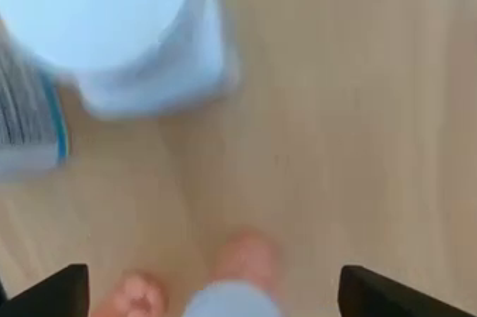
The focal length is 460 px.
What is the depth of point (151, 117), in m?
0.17
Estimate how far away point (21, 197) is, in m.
0.19
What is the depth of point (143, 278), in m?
0.18
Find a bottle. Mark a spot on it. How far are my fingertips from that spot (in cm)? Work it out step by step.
Where the fingertips would meet: at (222, 281), depth ≈ 10.9 cm
Bottle: at (110, 14), depth ≈ 8.3 cm
Forward = object depth - fingertip depth = 8.3 - 10.9 = -2.6 cm
Right of the fingertips ≈ -2.3 cm
Down from the fingertips ≈ -5.3 cm
Straight-line distance = √(forward² + right² + down²) = √((-2.6)² + (-2.3)² + (-5.3)²) = 6.3 cm
